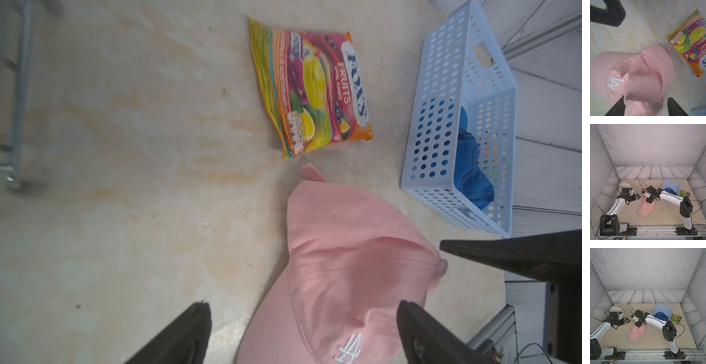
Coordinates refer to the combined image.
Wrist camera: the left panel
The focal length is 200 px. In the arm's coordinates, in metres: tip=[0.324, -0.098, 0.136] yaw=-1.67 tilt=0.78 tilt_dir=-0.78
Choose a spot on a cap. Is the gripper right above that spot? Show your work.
Cap: pixel (346, 268)
Spot straight below the gripper: (232, 261)
Gap right in the image ~ 0.088 m
Gap up in the image ~ -0.005 m
Image right, in the arm's axes = (cos(yaw), sin(yaw)) = (cos(-1.67), sin(-1.67)) = (-0.099, -0.995)
Image up, in the arm's axes = (-sin(yaw), cos(yaw)) = (0.995, -0.099)
Move = gap right * image right + gap up * image up = 0.088 * (-0.099, -0.995) + (-0.005) * (0.995, -0.099) = (-0.014, -0.087) m
New position = tip + move = (0.324, -0.098) + (-0.014, -0.087) = (0.310, -0.185) m
Distance to move = sqrt((-0.014)**2 + (-0.087)**2) = 0.088 m
Lined up (within 0.02 m)? 0.088 >= 0.02, so no
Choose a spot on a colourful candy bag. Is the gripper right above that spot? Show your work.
Colourful candy bag: pixel (315, 92)
Spot straight below the gripper: (232, 261)
Gap right in the image ~ 0.075 m
Gap up in the image ~ 0.165 m
Image right, in the arm's axes = (cos(yaw), sin(yaw)) = (cos(-1.67), sin(-1.67)) = (-0.099, -0.995)
Image up, in the arm's axes = (-sin(yaw), cos(yaw)) = (0.995, -0.099)
Move = gap right * image right + gap up * image up = 0.075 * (-0.099, -0.995) + 0.165 * (0.995, -0.099) = (0.157, -0.091) m
New position = tip + move = (0.324, -0.098) + (0.157, -0.091) = (0.481, -0.189) m
Distance to move = sqrt(0.157**2 + (-0.091)**2) = 0.181 m
Lined up (within 0.02 m)? 0.181 >= 0.02, so no
